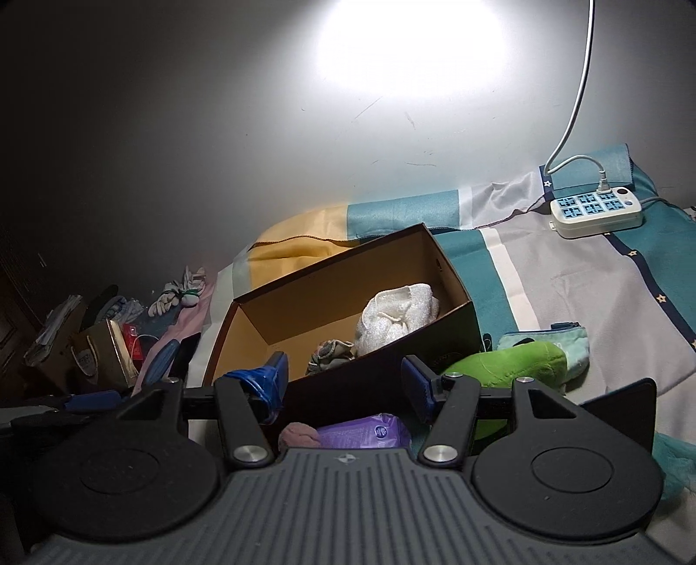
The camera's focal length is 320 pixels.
Looking at point x=92, y=135 and point x=523, y=373, the camera sits closer to point x=523, y=373.
Looking at point x=156, y=310 and point x=255, y=466, the camera sits closer to point x=255, y=466.
Of the two, point x=492, y=290 and point x=287, y=403, the farther is point x=492, y=290.
The distance between the camera and point x=615, y=364 comes out to 25.2cm.
The segment joining point x=255, y=466 and point x=492, y=290 has a length of 44.6cm.
From point x=615, y=364 to point x=92, y=135 it is 127.8cm.
